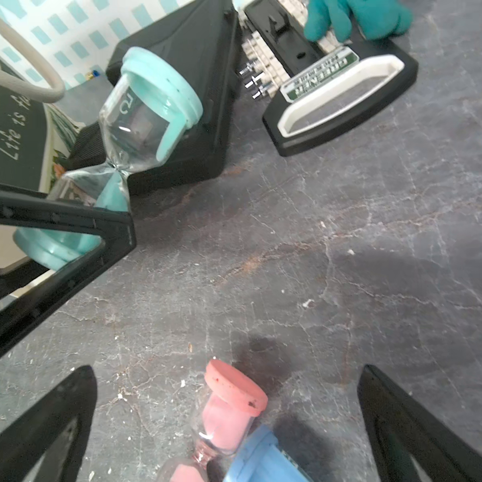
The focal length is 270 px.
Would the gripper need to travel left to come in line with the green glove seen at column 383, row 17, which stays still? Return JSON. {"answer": false}
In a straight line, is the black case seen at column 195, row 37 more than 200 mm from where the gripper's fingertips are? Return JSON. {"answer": true}
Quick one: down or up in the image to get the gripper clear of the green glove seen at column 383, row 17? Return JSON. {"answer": "down"}
